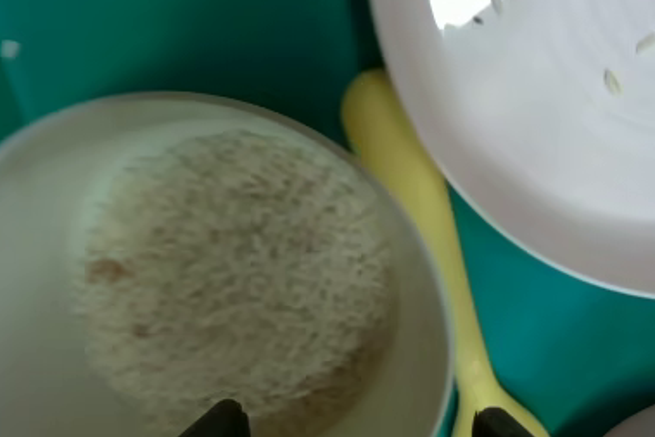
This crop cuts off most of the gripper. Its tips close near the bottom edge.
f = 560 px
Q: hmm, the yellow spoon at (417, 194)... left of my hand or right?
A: Right, that's it.
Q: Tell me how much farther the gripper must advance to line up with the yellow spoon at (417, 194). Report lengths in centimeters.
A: 7.7 cm more.
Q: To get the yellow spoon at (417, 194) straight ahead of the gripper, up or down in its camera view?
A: Direction: up.
